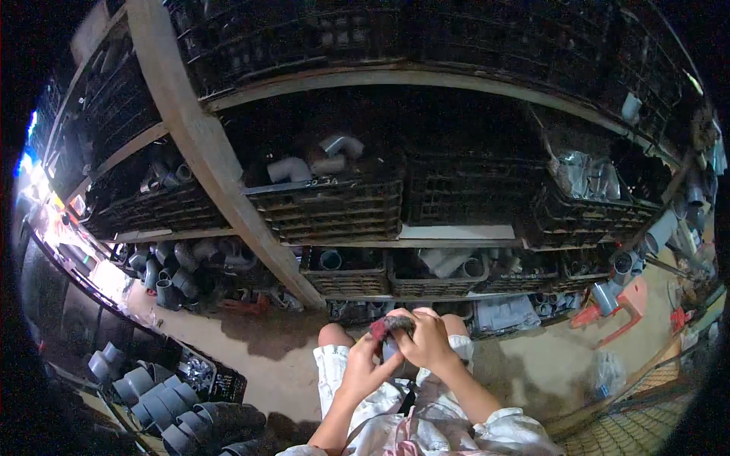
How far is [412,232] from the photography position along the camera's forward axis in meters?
0.550

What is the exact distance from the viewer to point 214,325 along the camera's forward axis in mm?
1046

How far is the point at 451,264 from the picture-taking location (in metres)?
0.669

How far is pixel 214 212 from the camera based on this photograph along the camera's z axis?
48.4 centimetres

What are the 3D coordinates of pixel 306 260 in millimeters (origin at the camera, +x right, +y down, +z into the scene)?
(-228, 106, 733)

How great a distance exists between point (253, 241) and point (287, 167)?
28.2 centimetres

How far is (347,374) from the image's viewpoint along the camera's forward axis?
11.54 inches

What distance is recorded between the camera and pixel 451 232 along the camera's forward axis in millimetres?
544

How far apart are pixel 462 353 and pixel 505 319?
1.421ft

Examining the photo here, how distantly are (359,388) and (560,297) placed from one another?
1041mm

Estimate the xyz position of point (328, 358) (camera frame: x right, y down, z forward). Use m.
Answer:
(-0.130, 0.349, 0.545)

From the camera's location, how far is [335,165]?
448 millimetres

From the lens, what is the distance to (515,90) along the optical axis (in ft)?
0.784

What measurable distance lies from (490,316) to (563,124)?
2.568ft

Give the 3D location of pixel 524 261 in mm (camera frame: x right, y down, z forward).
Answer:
(540, 124, 730)

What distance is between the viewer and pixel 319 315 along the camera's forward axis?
97.6 cm

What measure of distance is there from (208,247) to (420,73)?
806 millimetres

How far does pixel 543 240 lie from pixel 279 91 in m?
0.624
